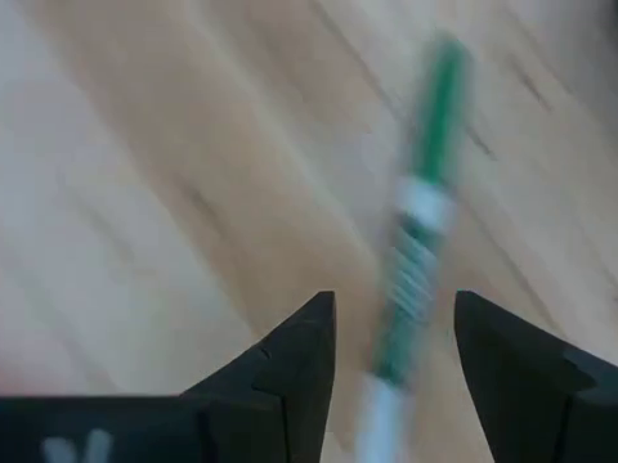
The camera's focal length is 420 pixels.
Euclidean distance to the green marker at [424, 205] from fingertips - 0.04 metres.
